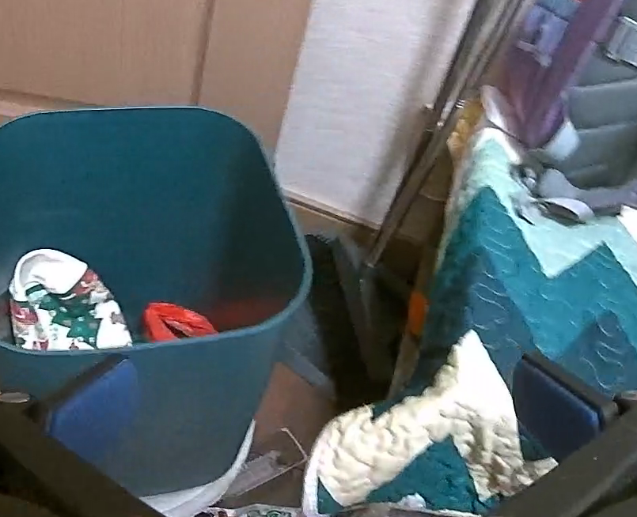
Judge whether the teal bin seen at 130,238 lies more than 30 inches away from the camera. Nope.
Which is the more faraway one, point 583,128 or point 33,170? Point 583,128.
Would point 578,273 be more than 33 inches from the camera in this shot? Nope.
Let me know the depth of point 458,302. Roughly 19.9 inches.
